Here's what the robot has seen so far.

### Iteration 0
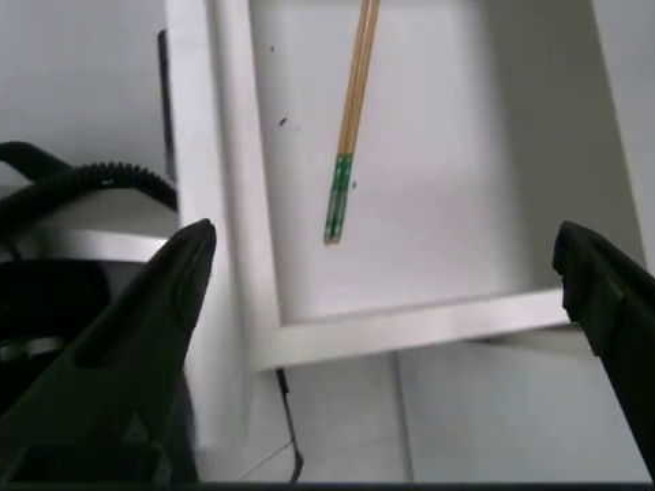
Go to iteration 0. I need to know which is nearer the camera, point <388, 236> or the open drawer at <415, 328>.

The open drawer at <415, 328>


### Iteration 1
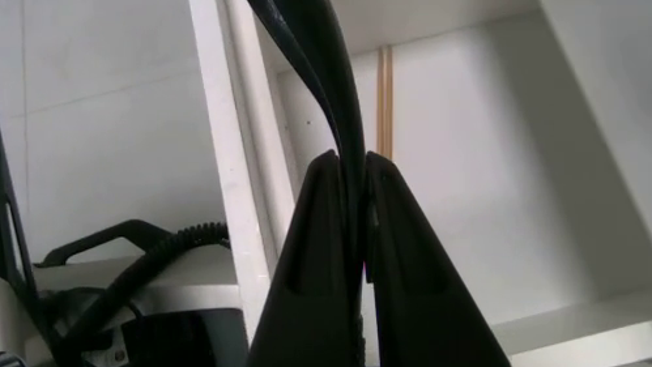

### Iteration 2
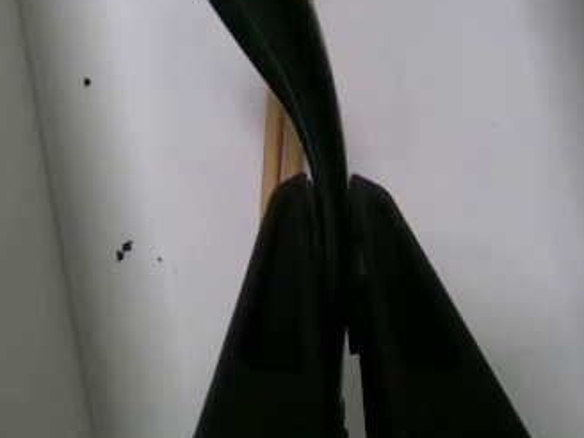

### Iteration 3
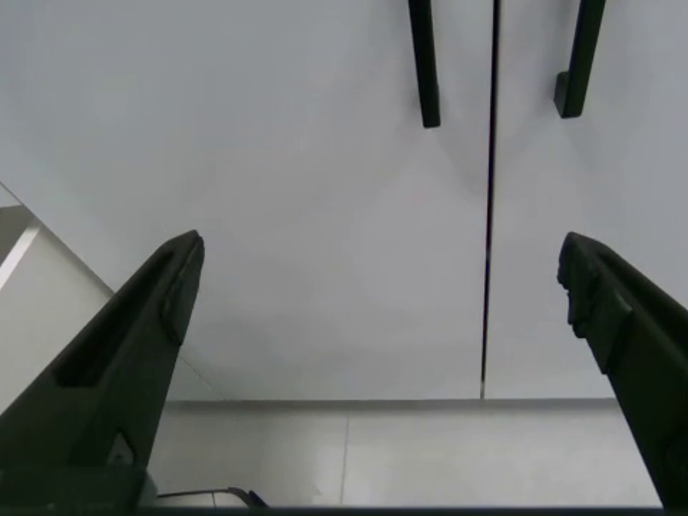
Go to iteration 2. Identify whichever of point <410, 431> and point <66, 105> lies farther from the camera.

Point <66, 105>

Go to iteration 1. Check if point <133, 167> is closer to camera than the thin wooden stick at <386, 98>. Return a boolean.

False

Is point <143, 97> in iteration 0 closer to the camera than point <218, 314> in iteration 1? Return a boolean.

False

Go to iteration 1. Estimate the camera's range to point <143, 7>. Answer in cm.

91.3 cm

